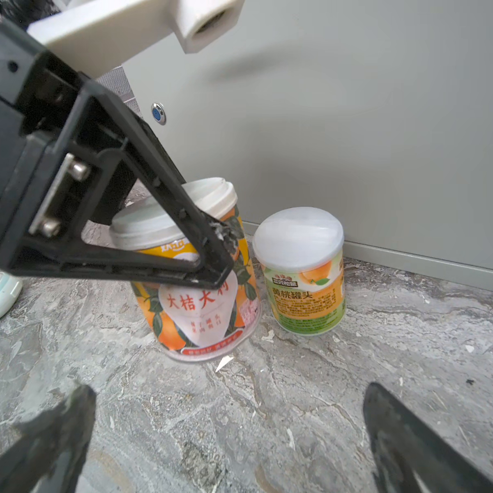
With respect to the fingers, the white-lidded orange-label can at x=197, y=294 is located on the left.
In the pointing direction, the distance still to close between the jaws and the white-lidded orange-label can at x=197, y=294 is 0.039 metres.
